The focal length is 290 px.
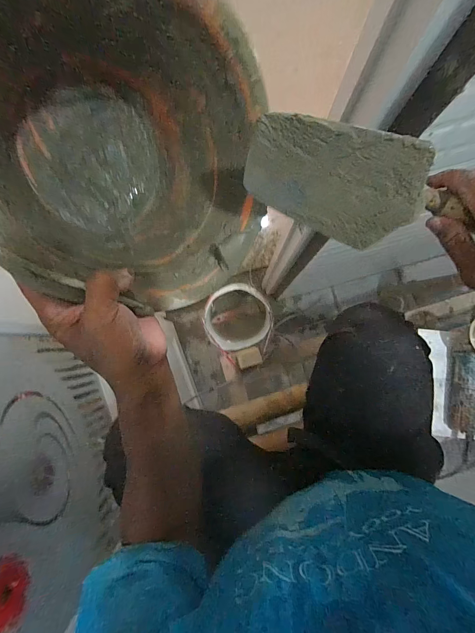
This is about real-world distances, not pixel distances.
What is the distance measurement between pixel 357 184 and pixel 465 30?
19.9 centimetres

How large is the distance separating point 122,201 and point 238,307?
540 millimetres

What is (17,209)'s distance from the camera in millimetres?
189

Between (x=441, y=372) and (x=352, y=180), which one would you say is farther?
(x=441, y=372)

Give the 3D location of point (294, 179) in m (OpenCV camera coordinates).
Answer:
(0.047, -0.114, 0.237)

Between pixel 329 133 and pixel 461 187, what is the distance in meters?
0.117

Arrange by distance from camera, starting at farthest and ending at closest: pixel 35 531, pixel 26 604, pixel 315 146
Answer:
1. pixel 35 531
2. pixel 26 604
3. pixel 315 146

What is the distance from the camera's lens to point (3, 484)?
352 millimetres

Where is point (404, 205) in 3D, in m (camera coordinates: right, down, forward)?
(0.129, -0.086, 0.221)

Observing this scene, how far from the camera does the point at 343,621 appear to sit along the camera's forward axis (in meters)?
0.286

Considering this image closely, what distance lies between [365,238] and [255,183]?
108 millimetres

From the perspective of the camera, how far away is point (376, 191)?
22.3cm

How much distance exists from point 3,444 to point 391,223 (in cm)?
51.2

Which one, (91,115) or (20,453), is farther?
(20,453)

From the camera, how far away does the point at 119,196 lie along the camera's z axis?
1.154 feet

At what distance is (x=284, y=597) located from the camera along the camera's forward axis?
300mm

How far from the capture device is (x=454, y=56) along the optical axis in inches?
10.97

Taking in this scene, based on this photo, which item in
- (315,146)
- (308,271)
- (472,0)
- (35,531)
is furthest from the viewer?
(308,271)

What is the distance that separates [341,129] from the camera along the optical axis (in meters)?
0.199

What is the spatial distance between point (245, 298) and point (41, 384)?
0.549 metres

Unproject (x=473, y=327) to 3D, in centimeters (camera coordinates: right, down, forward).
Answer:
(51.2, 2.3, 62.1)

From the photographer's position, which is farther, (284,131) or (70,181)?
(70,181)

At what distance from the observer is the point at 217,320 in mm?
850
